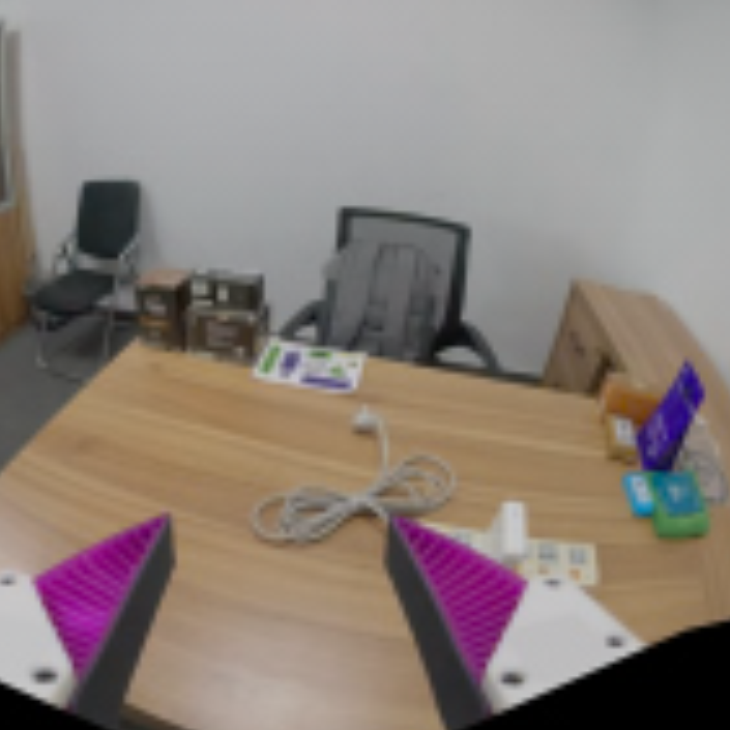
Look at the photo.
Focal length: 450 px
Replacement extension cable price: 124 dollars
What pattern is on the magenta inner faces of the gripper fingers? They have a pattern of parallel ridges or stripes.
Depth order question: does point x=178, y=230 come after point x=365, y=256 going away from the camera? Yes
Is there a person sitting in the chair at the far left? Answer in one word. No
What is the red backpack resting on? The backpack is grey, not red, and it is resting on an office chair.
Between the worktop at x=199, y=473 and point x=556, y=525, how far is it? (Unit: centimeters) Around 53.3 centimeters.
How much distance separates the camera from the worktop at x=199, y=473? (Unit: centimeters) That's 60.3 centimeters.
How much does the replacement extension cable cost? The replacement extension cable costs 124 dollars.
